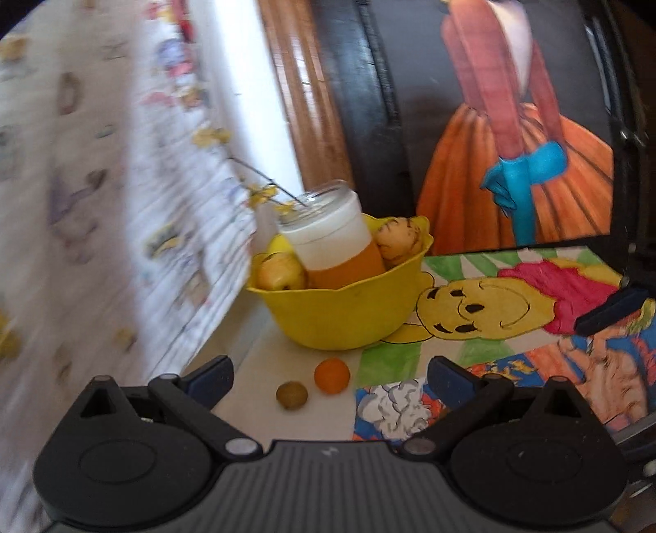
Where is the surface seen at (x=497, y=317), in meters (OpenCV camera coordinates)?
(0.189, 0.038, 0.309)

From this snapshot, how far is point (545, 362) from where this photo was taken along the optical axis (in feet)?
0.68

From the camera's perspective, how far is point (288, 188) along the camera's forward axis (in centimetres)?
44.4

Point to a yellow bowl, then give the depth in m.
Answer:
(340,316), 0.273 m

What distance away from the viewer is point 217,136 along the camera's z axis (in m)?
0.27

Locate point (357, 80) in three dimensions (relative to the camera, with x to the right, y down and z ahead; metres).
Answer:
(0.057, -0.431, 0.537)

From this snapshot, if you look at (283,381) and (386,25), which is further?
(386,25)

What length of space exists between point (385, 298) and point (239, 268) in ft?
0.47

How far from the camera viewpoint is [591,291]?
290mm

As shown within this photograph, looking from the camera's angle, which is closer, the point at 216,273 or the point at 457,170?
the point at 216,273

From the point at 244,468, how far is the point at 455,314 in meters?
0.33

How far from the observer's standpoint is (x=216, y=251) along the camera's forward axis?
26.3 cm

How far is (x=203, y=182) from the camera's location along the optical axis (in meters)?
0.25

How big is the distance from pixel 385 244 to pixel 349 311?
0.298 ft

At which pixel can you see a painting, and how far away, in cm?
(513, 143), 54.4 cm

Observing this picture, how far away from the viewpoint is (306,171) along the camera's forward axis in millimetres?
427

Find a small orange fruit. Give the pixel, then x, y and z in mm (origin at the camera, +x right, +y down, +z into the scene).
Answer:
[332, 376], at (2, 84, 269)

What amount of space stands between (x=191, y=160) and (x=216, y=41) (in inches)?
10.78

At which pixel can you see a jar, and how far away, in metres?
(328, 238), 0.280 metres

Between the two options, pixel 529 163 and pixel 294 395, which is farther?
pixel 529 163

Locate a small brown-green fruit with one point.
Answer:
(291, 395)

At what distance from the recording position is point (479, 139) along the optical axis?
1.822 feet
